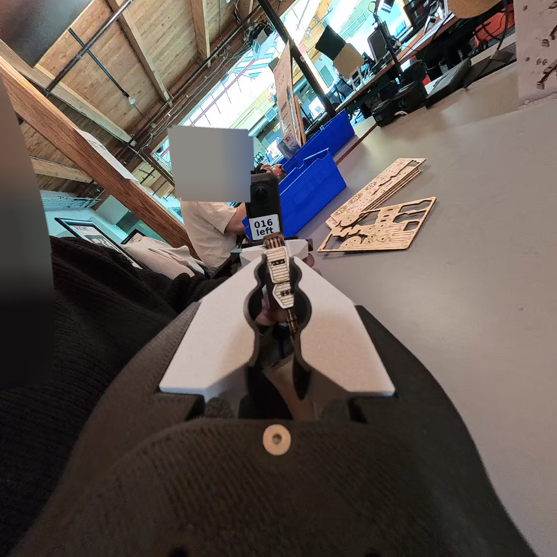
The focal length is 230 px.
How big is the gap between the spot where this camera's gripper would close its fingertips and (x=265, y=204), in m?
0.17

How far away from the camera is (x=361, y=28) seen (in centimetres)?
431.6

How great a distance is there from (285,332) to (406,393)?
229 mm

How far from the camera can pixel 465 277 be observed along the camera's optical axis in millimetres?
203

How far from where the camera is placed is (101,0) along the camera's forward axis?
8.936 feet

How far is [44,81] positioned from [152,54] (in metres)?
2.08

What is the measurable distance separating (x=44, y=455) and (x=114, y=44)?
5.16 m

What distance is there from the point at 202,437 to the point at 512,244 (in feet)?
0.87

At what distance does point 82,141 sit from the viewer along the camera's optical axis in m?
1.57

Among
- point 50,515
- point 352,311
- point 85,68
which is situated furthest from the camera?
point 85,68

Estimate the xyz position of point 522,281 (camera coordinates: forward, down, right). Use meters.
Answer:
(0.171, 0.002, 0.179)

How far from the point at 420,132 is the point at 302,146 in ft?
2.44

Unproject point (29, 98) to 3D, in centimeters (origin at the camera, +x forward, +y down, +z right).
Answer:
(146.9, -113.1, -156.5)

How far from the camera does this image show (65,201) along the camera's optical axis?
4382 millimetres

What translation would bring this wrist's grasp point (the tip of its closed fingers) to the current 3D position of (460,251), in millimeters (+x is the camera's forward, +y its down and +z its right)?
(73, -11, 176)

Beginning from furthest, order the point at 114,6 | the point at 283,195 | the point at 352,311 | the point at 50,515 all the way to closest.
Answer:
1. the point at 114,6
2. the point at 283,195
3. the point at 352,311
4. the point at 50,515

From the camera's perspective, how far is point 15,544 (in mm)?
133

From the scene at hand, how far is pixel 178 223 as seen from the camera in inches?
73.76

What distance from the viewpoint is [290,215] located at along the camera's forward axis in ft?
1.95

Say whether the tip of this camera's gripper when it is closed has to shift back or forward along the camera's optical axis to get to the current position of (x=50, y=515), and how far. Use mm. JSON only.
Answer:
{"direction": "back", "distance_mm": 110}

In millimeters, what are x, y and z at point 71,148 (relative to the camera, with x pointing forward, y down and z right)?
(1582, -877, -1399)

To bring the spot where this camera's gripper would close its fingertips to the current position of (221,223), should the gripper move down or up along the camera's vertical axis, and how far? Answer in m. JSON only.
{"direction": "up", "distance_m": 0.256}

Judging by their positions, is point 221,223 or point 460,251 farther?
point 221,223

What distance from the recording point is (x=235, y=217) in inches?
45.12

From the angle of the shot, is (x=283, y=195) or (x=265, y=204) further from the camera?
(x=283, y=195)

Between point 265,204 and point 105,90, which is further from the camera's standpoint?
point 105,90

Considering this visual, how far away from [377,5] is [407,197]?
7.377ft
